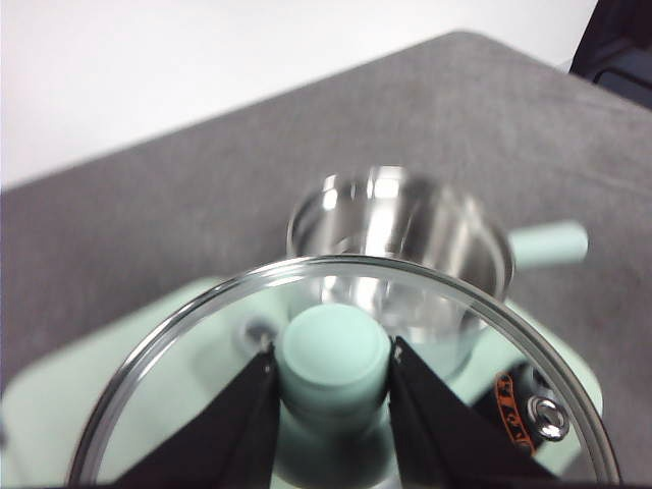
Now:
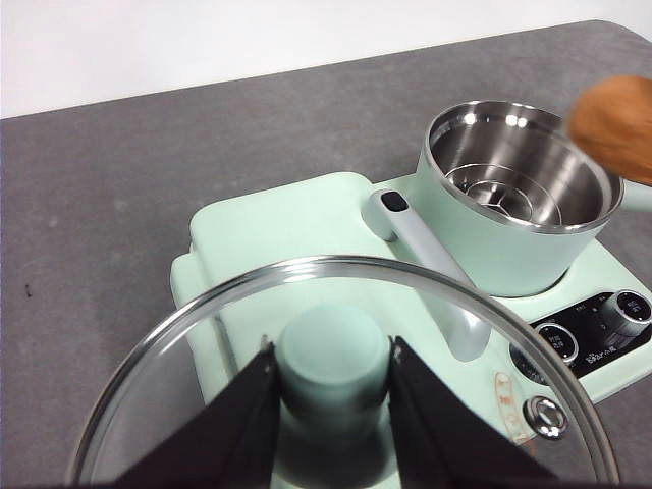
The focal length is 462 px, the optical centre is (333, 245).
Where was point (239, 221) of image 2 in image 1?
[66, 396]
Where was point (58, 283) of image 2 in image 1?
out of view
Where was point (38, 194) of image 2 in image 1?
out of view
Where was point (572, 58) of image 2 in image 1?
[440, 77]
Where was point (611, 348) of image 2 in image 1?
hidden
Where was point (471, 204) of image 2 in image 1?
hidden
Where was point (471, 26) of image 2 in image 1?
[333, 60]
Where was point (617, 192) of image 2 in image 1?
[509, 262]
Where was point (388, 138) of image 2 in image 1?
[263, 205]
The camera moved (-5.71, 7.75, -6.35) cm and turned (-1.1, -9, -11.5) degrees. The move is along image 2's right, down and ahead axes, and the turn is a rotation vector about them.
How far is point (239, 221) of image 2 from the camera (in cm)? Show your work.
In image 1: (66, 396)
Lens distortion: small
With the camera's turn undone = (66, 396) rotated by (1.1, 9, 11.5) degrees = (135, 331)
Parallax in y = 331 − 221 = 110 px
Pixels from centre = 331 − 245 = 86 px
Depth = (focal length × move down − pixels from centre × move ahead) / parallax = (462 × 7.75 − 86 × (-6.35)) / 110 = (3580.5 − (-546.1)) / 110 = 4126.6 / 110 = 37.5 cm
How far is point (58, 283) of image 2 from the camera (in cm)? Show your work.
In image 1: out of view, so can't triangulate
Estimated depth ≈ 42.6 cm
